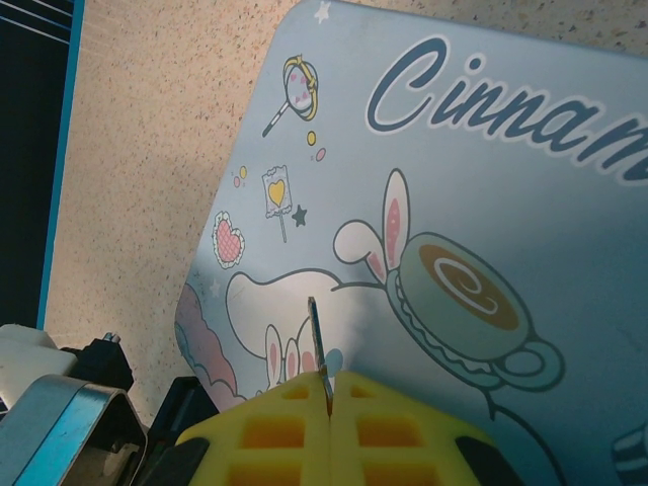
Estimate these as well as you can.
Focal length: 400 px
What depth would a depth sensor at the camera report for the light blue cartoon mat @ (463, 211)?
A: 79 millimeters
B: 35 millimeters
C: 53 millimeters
A: 79 millimeters
